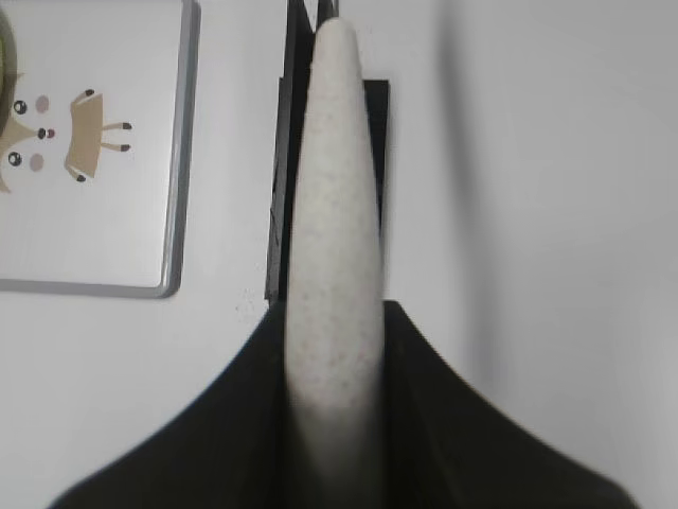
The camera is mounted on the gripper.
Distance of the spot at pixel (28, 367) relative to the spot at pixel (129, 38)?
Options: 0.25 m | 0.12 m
0.25 m

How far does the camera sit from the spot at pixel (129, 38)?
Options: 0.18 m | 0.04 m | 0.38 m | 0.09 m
0.38 m

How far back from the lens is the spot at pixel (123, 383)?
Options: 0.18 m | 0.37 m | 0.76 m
0.37 m

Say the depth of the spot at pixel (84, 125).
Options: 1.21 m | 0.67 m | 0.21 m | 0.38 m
0.38 m

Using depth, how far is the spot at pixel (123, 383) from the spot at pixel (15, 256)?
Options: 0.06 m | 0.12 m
0.12 m

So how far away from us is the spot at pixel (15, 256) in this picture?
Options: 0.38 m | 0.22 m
0.38 m

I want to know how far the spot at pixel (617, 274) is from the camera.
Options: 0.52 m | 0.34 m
0.34 m

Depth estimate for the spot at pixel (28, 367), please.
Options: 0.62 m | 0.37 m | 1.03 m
0.37 m

